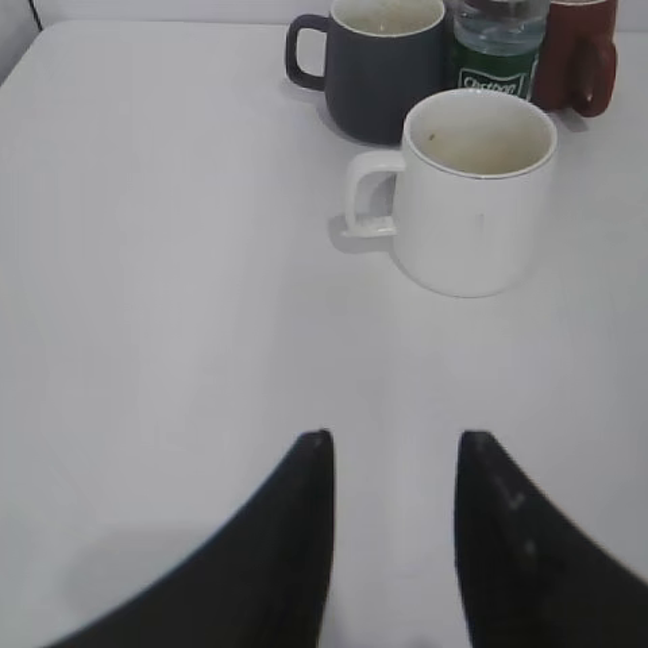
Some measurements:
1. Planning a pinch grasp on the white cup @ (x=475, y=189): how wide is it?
10.5 cm
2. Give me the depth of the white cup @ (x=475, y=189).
33.0 cm or so.
